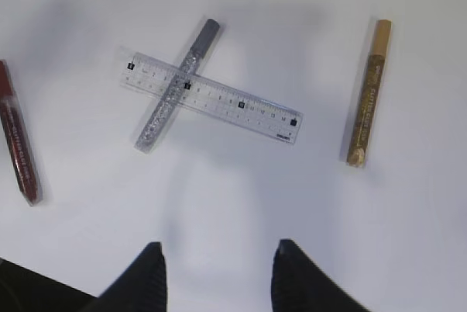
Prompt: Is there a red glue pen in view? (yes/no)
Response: yes

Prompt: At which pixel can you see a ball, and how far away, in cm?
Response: No ball in view, so I can't say.

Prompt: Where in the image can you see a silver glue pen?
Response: (176, 84)

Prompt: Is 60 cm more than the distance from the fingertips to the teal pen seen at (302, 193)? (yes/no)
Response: I can't spot any teal pen.

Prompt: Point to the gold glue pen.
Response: (369, 91)

